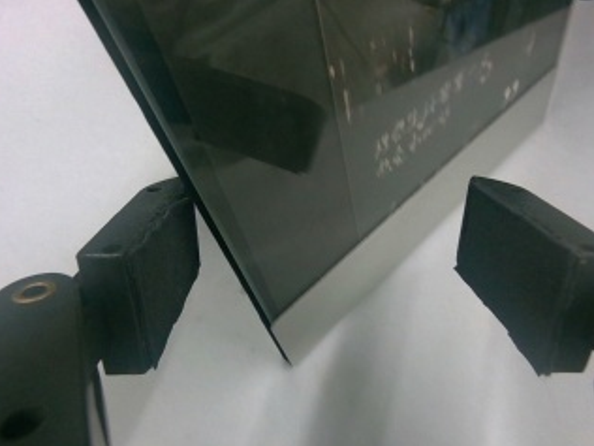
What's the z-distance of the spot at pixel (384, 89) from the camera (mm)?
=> 96mm.
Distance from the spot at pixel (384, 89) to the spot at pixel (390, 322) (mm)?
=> 83mm.
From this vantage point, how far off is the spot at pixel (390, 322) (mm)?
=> 144mm.
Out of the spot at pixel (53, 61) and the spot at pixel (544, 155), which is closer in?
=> The spot at pixel (544, 155).
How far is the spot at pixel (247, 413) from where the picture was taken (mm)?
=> 131mm.
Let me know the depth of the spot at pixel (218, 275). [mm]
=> 157mm.
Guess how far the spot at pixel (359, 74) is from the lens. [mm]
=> 88mm.
